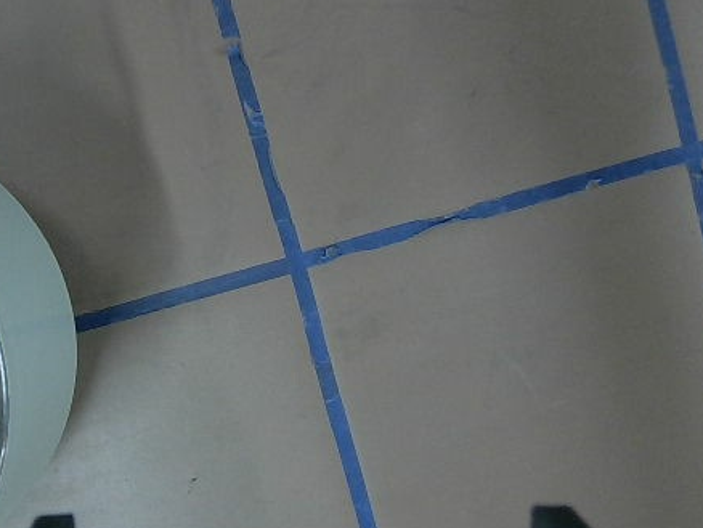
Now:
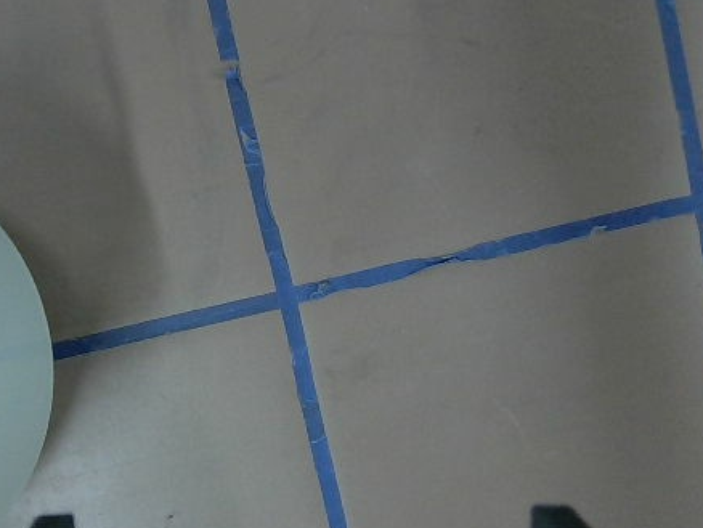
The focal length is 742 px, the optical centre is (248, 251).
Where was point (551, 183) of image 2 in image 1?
[545, 141]
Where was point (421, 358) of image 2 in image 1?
[428, 316]
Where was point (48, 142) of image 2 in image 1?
[62, 124]
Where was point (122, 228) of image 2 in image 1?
[136, 203]
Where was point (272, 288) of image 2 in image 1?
[281, 254]
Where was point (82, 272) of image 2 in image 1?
[99, 247]
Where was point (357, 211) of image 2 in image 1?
[360, 176]
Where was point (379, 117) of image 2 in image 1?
[377, 86]
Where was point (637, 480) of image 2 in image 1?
[643, 425]
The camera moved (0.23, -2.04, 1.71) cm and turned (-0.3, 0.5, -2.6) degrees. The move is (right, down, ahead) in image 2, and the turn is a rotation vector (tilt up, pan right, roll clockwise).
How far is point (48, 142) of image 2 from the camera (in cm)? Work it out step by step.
Match in image 1: (62, 124)
Lens distortion: small
Corrected for the turn = (62, 124) rotated by (0.3, -0.5, 2.6) degrees = (61, 111)
Parallax in y = 111 - 142 = -31 px
Pixels from centre = 111 - 251 = -140 px
Depth = (focal length * move down - pixels from centre * move ahead) / parallax = (742 * (-2.04) - (-140) * 1.71) / (-31) = (-1513.68 - (-239.4)) / (-31) = -1274.28 / (-31) = 41.1 cm
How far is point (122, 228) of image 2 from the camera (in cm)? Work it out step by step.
Match in image 1: (136, 203)
Lens distortion: small
Corrected for the turn = (136, 203) rotated by (0.3, -0.5, 2.6) degrees = (132, 194)
Parallax in y = 194 - 228 = -34 px
Pixels from centre = 194 - 251 = -57 px
Depth = (focal length * move down - pixels from centre * move ahead) / parallax = (742 * (-2.04) - (-57) * 1.71) / (-34) = (-1513.68 - (-97.47)) / (-34) = -1416.21 / (-34) = 41.7 cm
